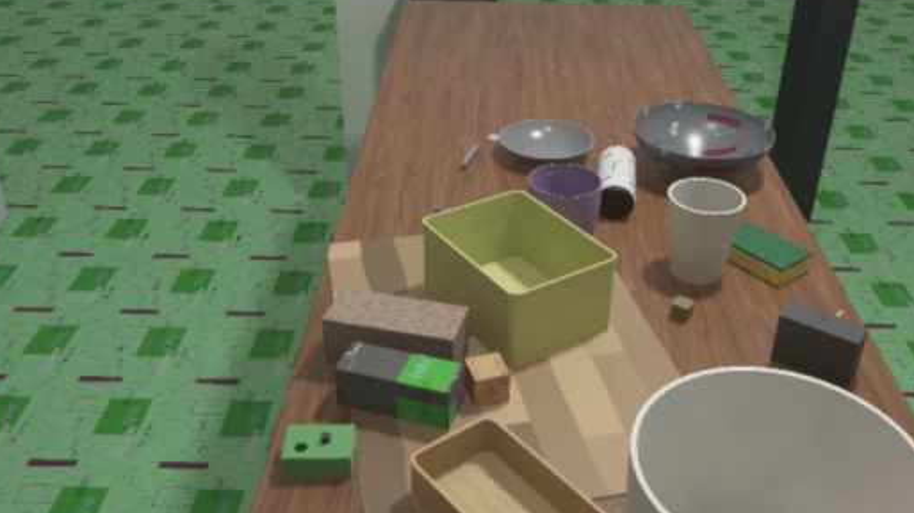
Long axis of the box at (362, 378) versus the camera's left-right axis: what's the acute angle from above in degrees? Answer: 19
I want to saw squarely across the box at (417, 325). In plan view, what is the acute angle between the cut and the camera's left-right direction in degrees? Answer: 75
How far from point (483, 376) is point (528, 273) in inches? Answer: 9.9
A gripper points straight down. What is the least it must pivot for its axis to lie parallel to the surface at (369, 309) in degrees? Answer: 90
